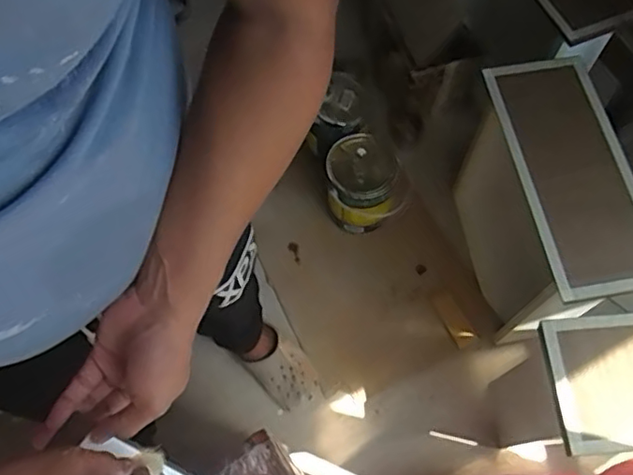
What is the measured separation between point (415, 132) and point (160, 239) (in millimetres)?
1201

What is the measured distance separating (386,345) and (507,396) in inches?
11.40

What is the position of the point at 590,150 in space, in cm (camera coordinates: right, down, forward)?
(51.1, -16.2, 105.6)

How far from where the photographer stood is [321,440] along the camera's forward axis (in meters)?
1.272

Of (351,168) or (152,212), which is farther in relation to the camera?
(351,168)

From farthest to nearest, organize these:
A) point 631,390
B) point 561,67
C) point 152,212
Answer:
point 561,67, point 631,390, point 152,212

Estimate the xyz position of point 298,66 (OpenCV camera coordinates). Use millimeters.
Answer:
(-11, -106, 356)

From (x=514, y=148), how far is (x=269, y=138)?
74.5 cm

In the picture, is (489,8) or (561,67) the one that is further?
(489,8)

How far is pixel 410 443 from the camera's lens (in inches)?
50.28

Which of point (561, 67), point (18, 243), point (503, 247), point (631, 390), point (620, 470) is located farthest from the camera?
point (503, 247)

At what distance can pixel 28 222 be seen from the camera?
0.301 metres

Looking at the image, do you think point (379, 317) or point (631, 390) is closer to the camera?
point (631, 390)

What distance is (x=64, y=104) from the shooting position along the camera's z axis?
0.287 metres

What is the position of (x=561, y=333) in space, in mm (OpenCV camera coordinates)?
(377, 148, 875)

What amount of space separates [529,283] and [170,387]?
1142mm

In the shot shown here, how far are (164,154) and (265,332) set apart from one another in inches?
37.40

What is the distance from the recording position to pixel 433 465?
4.145ft

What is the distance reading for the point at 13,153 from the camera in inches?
11.03

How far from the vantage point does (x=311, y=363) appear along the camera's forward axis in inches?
52.57

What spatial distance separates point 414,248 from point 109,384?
1063mm

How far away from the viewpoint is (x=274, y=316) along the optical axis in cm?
138.7

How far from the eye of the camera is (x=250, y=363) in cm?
131.7
